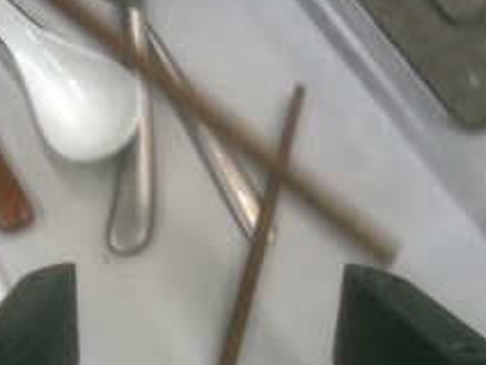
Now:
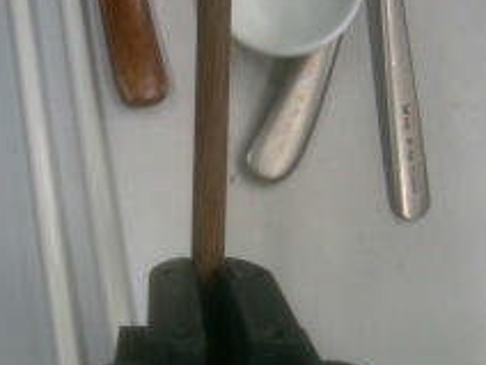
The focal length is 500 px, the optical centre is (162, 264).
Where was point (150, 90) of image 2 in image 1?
[21, 216]
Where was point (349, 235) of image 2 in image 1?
[219, 272]
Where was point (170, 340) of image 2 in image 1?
on the gripper
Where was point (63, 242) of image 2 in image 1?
out of view
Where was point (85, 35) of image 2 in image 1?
out of view
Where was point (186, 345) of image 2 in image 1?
on the gripper
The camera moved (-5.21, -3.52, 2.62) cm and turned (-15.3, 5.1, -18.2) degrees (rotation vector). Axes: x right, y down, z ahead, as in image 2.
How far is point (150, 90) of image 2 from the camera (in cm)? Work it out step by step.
Match in image 1: (21, 216)
Lens distortion: small
Corrected for the turn = (21, 216) rotated by (15.3, -5.1, 18.2) degrees = (6, 17)
Disparity in x = 6 - 150 = -144 px
Pixels from centre = 6 - 162 = -156 px
Depth = (focal length × move right - pixels from centre × move ahead) / disparity = (500 × (-5.21) - (-156) × 2.62) / (-144) = (-2605 - (-408.72)) / (-144) = -2196.28 / (-144) = 15.3 cm
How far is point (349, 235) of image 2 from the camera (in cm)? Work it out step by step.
Match in image 1: (219, 272)
Lens distortion: small
Corrected for the turn = (219, 272) rotated by (15.3, -5.1, 18.2) degrees = (192, 149)
Disparity in x = 192 - 349 = -157 px
Pixels from centre = 192 - 162 = 30 px
Depth = (focal length × move right - pixels from centre × move ahead) / disparity = (500 × (-5.21) - 30 × 2.62) / (-157) = (-2605 - 78.6) / (-157) = -2683.6 / (-157) = 17.1 cm
